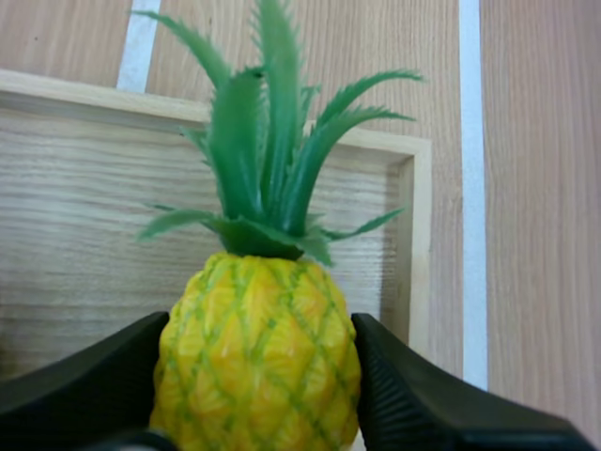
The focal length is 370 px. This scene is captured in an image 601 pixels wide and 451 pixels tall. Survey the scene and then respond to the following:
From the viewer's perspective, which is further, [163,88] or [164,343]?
[163,88]

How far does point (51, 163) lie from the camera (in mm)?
142

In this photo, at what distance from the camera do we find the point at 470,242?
0.570ft

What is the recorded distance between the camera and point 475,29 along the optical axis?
0.640ft

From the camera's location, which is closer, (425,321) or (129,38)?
(425,321)

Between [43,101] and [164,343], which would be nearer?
[164,343]

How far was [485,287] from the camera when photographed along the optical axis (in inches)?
6.74

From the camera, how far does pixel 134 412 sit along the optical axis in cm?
9.0

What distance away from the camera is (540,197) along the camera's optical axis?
0.184m

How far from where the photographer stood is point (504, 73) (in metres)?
0.193

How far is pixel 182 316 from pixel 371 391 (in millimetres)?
51

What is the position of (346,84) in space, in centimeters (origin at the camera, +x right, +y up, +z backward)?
(2.1, 7.1, -17.8)

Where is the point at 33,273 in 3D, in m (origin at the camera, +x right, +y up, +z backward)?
(-0.101, -0.017, -0.135)

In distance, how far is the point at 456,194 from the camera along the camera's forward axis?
6.96 inches

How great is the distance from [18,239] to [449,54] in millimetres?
215

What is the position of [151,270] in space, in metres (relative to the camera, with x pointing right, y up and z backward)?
(-0.059, -0.016, -0.141)

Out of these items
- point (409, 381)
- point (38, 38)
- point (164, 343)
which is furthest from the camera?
point (38, 38)

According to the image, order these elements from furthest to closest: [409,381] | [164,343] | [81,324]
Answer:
[81,324] → [164,343] → [409,381]

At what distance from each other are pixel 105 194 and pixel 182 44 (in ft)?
0.260

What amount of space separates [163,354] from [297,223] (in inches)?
1.94

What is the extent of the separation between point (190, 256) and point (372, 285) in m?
0.076

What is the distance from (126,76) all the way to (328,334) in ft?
0.478

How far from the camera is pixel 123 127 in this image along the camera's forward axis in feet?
0.485
